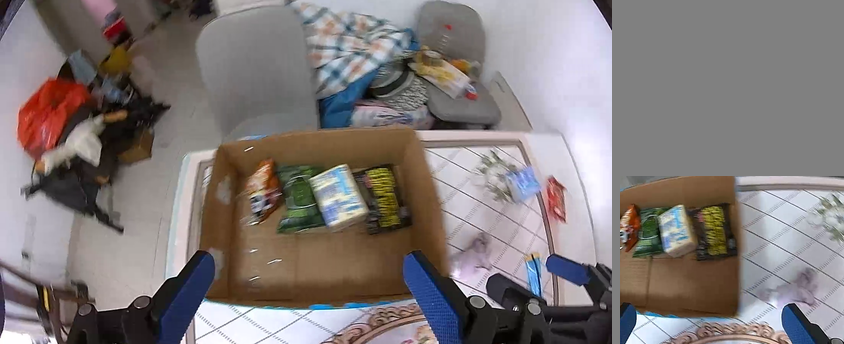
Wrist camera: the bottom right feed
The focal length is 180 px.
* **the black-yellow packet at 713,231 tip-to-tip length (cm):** 11
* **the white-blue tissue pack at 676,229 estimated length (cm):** 10
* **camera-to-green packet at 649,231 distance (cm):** 35
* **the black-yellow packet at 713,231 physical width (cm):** 7
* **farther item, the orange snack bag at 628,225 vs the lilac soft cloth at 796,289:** orange snack bag
